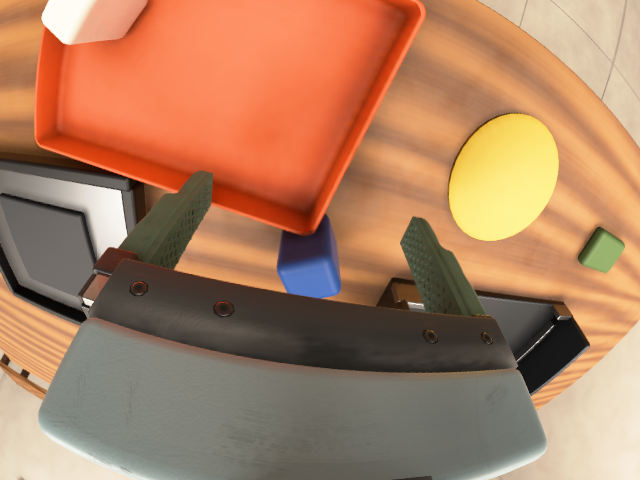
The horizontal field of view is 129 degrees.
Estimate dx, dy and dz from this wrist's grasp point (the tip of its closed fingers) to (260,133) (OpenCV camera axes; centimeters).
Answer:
(-3.2, -4.8, 1.0)

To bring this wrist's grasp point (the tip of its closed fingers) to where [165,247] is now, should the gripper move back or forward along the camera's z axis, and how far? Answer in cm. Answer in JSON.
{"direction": "back", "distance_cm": 6.1}

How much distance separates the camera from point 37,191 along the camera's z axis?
0.166 metres

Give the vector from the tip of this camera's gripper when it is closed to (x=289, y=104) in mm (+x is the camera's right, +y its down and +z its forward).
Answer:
(-14, -62, 0)

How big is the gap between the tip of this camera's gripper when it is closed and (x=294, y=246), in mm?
30

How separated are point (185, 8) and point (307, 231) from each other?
0.158 m

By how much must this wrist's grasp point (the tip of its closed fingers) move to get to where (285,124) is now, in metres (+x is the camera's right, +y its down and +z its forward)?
(-0.017, -0.052, 0.007)

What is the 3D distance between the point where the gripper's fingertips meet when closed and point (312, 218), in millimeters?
28

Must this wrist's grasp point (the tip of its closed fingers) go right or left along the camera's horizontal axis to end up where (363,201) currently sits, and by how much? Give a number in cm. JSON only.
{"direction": "right", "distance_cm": 3.4}

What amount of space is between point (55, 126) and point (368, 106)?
8.97 inches

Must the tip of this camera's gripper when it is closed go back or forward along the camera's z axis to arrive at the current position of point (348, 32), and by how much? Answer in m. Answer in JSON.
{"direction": "back", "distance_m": 0.024}

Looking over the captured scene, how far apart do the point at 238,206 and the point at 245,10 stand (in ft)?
0.386

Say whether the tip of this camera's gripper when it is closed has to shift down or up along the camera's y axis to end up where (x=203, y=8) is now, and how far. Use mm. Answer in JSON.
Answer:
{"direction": "up", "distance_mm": 114}

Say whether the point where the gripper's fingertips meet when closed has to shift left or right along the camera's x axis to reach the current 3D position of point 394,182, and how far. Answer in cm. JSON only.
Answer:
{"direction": "right", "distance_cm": 5.5}

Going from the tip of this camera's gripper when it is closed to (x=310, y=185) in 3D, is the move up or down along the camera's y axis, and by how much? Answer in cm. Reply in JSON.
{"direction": "up", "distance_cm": 1.9}

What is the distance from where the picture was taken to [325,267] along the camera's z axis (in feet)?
0.517

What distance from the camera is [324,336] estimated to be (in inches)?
2.32

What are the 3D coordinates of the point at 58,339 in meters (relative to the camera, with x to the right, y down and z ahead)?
(-0.461, 0.175, 0.328)

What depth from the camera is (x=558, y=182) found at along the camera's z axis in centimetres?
18.3

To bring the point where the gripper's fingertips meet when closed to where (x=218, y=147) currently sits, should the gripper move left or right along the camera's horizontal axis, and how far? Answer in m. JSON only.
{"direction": "left", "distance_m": 0.060}
